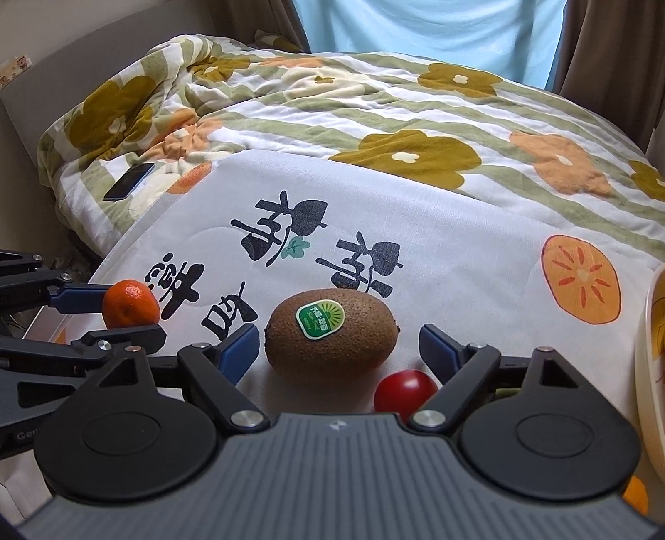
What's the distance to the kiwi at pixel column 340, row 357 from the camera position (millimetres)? Around 128 millimetres.
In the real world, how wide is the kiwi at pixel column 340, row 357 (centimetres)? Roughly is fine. Around 6 centimetres.
